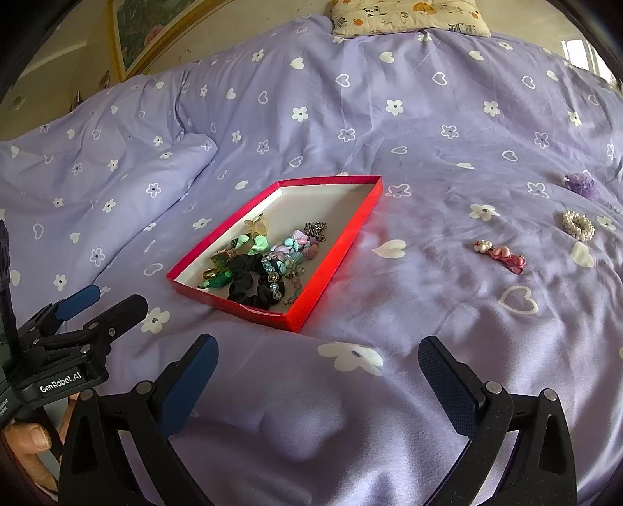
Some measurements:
please estimate depth for the spot at pixel [268, 387]
Give it in m. Reply in plain English.
Answer: 0.120 metres or so.
Which one is more in the foreground, the spot at pixel [291, 327] or the spot at pixel [296, 195]? Reply in plain English.
Answer: Pretty sure it's the spot at pixel [291, 327].
How far into the scene is the spot at pixel [273, 316], counting from the camera, in m? Reply in plain English.
Answer: I'd say 0.178 metres.
From where the camera is, is the spot at pixel [237, 234] the more distant one compared to the spot at pixel [158, 208]? Answer yes or no.
Answer: no
Along the viewing direction, how far away is the spot at pixel [420, 185], in m? Reply in plain English.
Answer: Looks like 0.337 metres.
